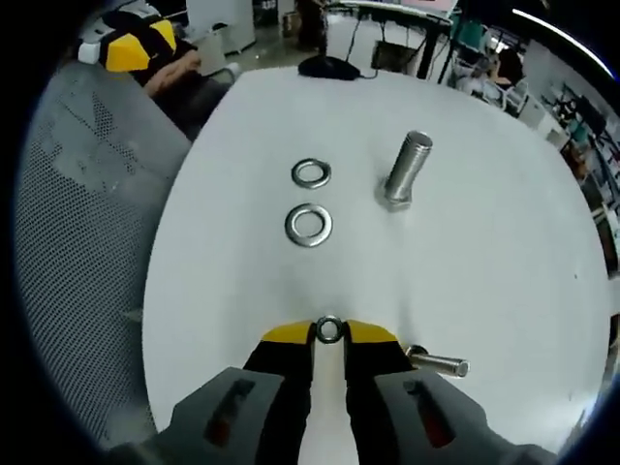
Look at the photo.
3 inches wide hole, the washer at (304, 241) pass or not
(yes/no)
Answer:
Yes
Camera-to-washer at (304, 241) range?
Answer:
6 inches
